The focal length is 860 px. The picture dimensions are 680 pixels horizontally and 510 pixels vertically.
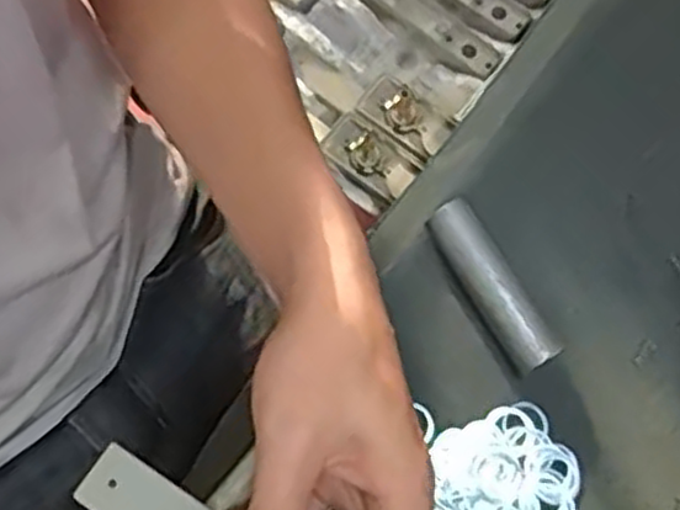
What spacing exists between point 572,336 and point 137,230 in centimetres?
27.7

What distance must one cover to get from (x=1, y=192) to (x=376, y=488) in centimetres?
22.1

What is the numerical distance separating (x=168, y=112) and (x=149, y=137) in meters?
0.156

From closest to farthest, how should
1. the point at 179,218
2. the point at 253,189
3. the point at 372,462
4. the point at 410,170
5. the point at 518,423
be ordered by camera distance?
the point at 372,462, the point at 253,189, the point at 518,423, the point at 179,218, the point at 410,170

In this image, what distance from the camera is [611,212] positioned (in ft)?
1.526

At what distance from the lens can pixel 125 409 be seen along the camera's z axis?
0.513 metres

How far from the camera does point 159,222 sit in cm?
56.1

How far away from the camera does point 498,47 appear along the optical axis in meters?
0.752

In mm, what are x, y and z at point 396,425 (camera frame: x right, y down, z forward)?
(22, 67, 338)

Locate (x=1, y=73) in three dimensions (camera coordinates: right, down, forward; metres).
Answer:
(-0.142, -0.076, 0.363)

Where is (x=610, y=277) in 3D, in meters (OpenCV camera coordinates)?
(0.143, 0.012, 0.454)

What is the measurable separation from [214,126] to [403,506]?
0.196 metres

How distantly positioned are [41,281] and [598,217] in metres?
0.295

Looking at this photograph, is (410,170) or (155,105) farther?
(410,170)

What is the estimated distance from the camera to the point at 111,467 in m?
0.386

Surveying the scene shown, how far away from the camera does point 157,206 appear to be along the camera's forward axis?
564mm

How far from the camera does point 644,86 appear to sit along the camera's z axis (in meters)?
0.493

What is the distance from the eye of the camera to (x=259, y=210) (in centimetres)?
38.7

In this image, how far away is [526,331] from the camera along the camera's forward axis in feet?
1.388

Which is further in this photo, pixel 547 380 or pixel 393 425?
pixel 547 380

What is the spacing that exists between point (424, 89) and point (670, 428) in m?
0.417

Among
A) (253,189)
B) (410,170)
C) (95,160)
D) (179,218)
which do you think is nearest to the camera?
(253,189)
